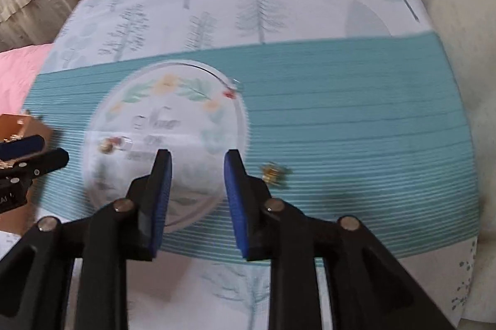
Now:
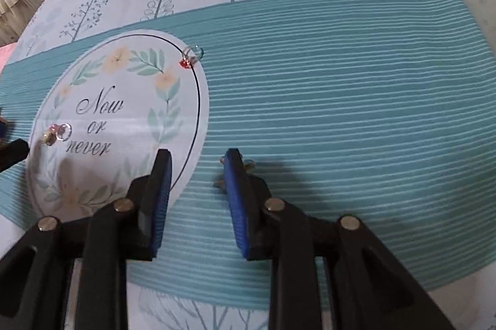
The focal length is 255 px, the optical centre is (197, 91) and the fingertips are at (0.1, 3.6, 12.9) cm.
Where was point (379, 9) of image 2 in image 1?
[374, 56]
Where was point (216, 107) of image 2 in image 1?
[254, 129]
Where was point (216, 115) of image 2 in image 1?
[255, 135]
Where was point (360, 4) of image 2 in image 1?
[360, 52]
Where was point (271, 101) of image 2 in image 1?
[294, 126]
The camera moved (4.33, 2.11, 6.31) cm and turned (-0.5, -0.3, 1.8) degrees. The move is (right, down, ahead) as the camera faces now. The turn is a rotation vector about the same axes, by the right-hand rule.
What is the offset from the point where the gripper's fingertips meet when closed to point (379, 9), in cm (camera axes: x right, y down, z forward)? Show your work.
Same point in image 1: (374, 56)
Lens distortion: too large to triangulate
Depth ≈ 15.8 cm
Right of the camera ≈ 14.7 cm
Down from the camera ≈ -6.6 cm
Offset = (right, down, depth) − fingertips = (14.7, -6.6, 15.8) − (0.1, 3.6, 12.9) = (14.6, -10.2, 2.9) cm
Would the fingertips close on that exact spot? no
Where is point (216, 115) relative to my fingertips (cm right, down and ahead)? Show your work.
Same point in image 1: (255, 135)
Lens distortion: small
Without the rotation = (255, 135) rotated by (0.5, 0.3, -1.8) degrees = (258, 131)
Parallax in x = 258 − 216 = 42 px
Pixels from centre = 258 − 197 = 61 px
Depth = (focal length × move right − pixels from centre × move ahead) ÷ parallax = (255 × 4.33 − 61 × 6.31) ÷ 42 = (1104.15 − 384.91) ÷ 42 = 719.24 ÷ 42 = 17.1 cm
Right of the camera = (x − centre x) × depth ÷ focal length = (216 − 197) × 17.1 ÷ 255 = 1.3 cm
Down from the camera = (y − centre y) × depth ÷ focal length = (115 − 91) × 17.1 ÷ 255 = 1.6 cm
Offset = (right, down, depth) − fingertips = (1.3, 1.6, 17.1) − (0.1, 3.6, 12.9) = (1.2, -2.0, 4.2) cm
Would the fingertips close on that exact spot? no
